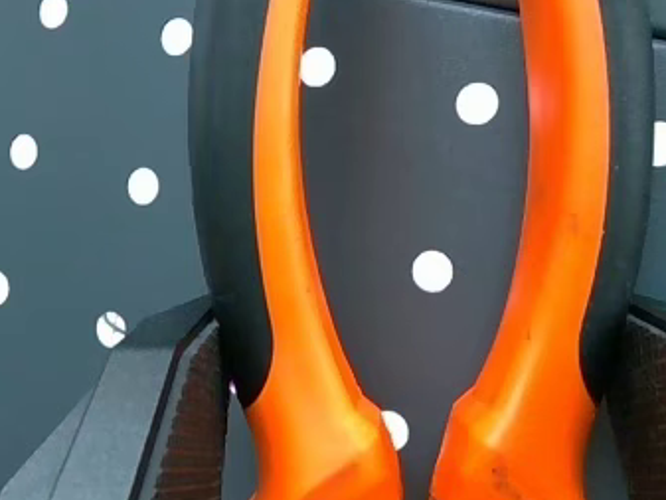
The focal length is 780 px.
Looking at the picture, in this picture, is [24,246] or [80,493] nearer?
[80,493]

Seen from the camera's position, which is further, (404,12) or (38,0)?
(38,0)

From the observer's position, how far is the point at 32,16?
143 mm

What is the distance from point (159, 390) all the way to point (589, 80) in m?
0.055

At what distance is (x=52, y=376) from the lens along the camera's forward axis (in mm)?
138

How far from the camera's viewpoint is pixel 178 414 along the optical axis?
0.240ft

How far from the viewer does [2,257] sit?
142 mm

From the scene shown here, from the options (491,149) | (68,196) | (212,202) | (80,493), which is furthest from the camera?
(68,196)

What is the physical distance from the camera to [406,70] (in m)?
0.122

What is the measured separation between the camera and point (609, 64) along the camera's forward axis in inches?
3.31

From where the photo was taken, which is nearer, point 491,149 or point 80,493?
point 80,493

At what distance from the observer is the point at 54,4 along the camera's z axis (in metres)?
0.142

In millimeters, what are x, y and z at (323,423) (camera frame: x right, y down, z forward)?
(-1, 19, 88)

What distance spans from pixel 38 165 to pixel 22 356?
0.035 meters

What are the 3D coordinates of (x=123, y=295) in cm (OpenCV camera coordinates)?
(-3.6, 0.8, 13.4)

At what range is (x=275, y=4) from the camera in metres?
0.085

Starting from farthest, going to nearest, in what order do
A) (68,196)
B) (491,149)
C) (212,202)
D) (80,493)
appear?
(68,196), (491,149), (212,202), (80,493)

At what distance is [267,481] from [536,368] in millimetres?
33

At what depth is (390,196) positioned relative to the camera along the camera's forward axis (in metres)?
0.122

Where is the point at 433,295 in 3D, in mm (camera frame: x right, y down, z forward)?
(15, 7, 120)
